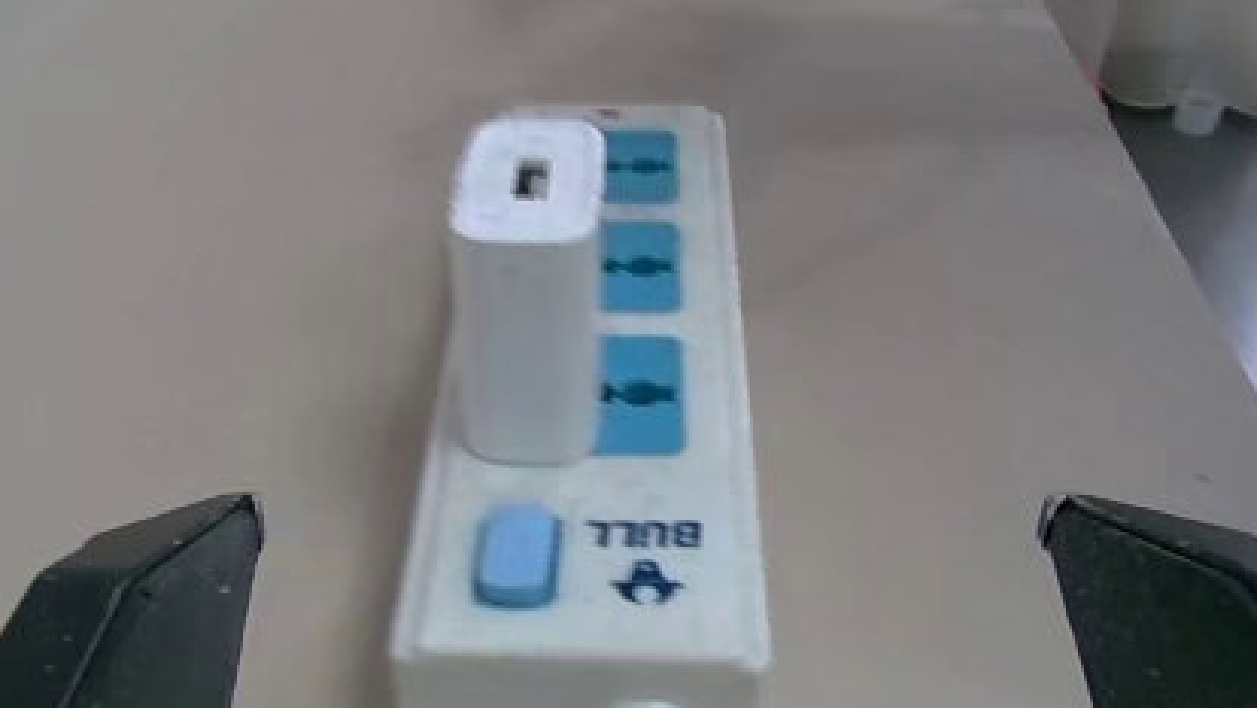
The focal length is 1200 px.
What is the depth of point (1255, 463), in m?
0.26
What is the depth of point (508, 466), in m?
0.21
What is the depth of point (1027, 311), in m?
0.29
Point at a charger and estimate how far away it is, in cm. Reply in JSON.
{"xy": [520, 287], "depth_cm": 17.9}
